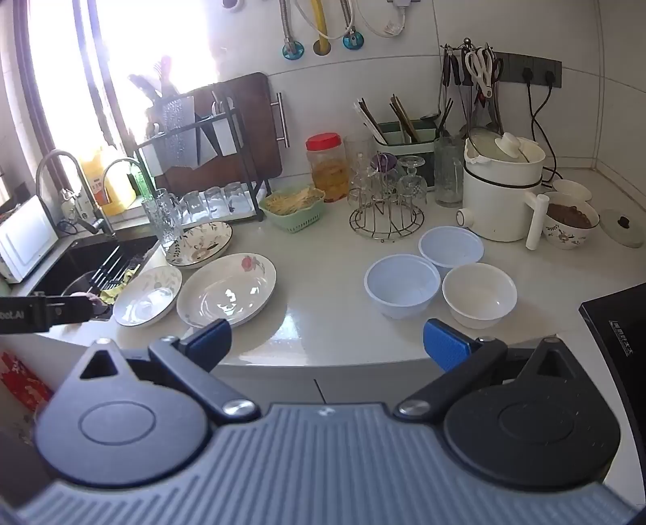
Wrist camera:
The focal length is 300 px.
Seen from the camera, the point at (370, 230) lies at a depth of 65.3cm.
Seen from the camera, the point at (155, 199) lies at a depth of 66.0cm.
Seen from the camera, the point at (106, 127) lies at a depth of 86.4cm.
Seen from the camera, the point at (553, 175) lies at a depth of 71.9cm.
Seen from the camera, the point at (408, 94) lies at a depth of 70.0cm.
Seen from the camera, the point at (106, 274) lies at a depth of 79.9cm.
